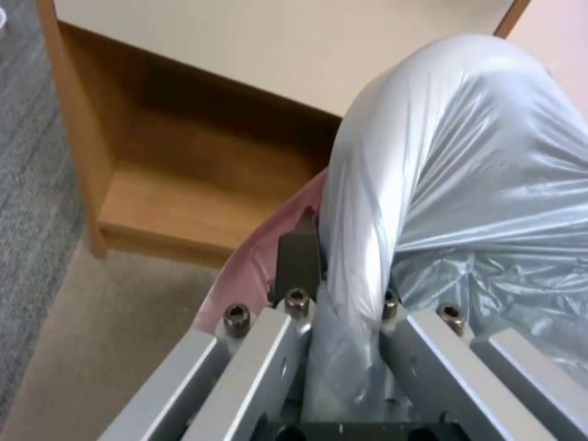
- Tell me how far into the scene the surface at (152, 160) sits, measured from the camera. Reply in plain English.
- I'd estimate 18.7 inches.
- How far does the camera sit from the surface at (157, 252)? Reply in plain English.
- Somewhere near 18.2 inches.
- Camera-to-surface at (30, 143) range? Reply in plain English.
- 19.5 inches, roughly.
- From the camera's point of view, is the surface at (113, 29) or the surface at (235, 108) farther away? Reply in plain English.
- The surface at (235, 108) is further away.
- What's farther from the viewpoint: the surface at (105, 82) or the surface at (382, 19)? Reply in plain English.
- the surface at (105, 82)
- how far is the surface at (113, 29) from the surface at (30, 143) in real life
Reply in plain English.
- I'd say 14.8 inches.
